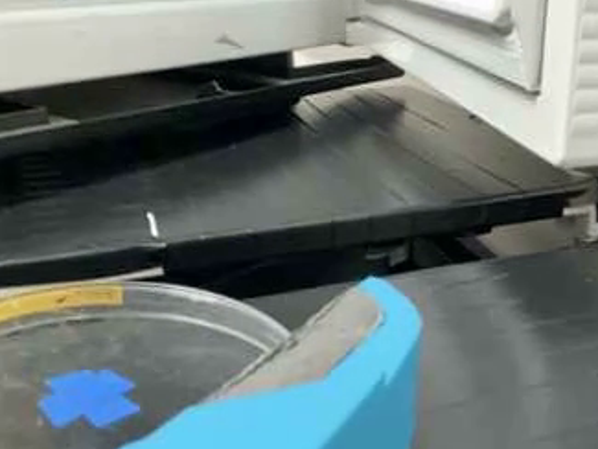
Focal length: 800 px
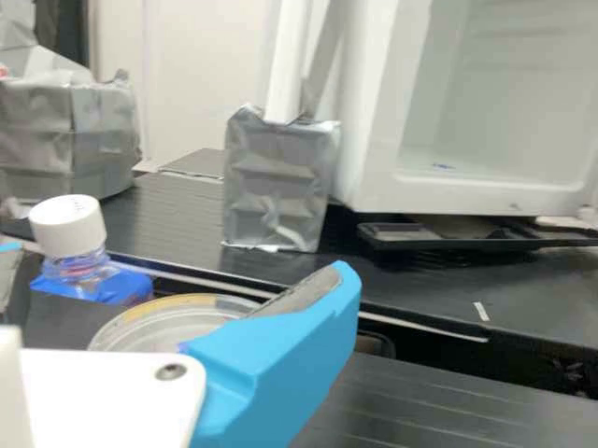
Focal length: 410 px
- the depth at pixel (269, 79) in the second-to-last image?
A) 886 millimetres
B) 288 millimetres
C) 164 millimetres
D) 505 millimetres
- D
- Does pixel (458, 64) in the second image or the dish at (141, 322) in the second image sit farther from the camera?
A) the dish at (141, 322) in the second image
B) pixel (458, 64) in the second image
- B
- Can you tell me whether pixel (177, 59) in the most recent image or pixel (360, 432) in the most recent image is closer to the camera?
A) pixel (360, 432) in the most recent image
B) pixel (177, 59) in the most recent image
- A
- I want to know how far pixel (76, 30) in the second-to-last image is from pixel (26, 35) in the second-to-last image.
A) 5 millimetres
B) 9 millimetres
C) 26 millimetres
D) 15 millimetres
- C
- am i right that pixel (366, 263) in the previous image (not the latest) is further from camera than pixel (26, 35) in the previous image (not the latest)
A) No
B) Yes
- A
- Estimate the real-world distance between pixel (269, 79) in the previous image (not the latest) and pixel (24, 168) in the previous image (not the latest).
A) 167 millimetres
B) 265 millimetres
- A
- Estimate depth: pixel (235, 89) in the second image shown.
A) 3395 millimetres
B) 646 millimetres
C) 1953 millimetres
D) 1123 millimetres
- D
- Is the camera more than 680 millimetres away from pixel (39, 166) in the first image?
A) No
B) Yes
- A
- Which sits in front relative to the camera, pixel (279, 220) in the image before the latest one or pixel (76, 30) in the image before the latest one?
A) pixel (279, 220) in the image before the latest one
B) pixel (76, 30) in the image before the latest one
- A
